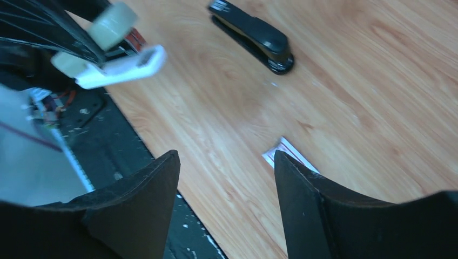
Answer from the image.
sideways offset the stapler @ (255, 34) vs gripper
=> I'd say 4.0 cm to the right.
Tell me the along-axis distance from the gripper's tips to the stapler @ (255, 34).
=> About 19.1 cm along the axis.
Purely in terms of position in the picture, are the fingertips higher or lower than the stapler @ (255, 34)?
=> The fingertips are lower in the picture.
